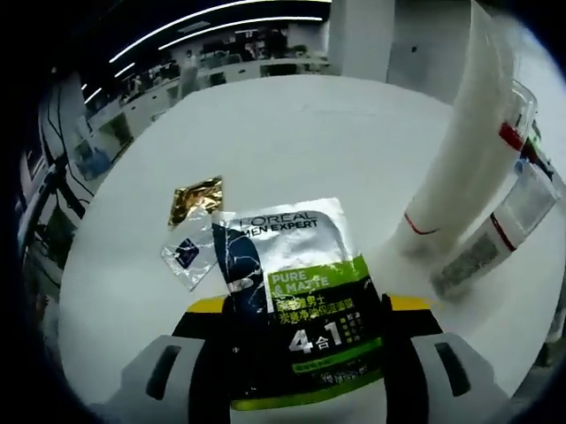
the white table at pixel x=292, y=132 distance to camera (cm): 27.2
